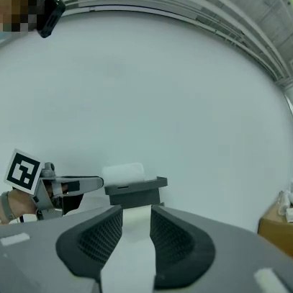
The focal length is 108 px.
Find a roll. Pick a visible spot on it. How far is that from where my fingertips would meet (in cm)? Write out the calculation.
Where the fingertips would meet: at (130, 205), depth: about 10.7 cm
Roll: at (123, 172), depth: about 27.1 cm
Forward = object depth - fingertip depth = 27.1 - 10.7 = 16.4 cm
Right of the fingertips: about -2.7 cm
Down from the fingertips: about -0.6 cm
Distance = sqrt(forward^2 + right^2 + down^2) = sqrt(16.4^2 + (-2.7)^2 + (-0.6)^2) = 16.6 cm
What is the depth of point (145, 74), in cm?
44.1
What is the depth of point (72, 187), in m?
0.195
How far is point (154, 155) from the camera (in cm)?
38.8
